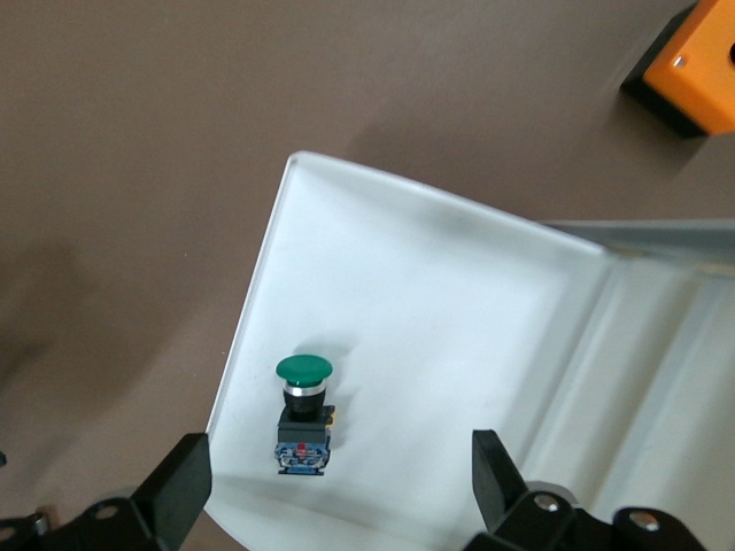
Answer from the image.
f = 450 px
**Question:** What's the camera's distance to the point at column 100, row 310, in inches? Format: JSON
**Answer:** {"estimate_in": 15.9}

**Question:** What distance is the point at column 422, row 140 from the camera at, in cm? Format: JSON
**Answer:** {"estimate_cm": 38.2}

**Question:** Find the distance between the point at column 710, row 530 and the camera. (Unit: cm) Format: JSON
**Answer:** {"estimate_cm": 20.6}

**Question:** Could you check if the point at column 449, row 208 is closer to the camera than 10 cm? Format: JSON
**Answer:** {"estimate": false}

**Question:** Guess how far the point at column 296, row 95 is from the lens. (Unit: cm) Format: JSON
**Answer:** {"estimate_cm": 37.4}

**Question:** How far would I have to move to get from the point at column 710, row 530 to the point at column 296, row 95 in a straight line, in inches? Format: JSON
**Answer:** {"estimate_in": 15.3}

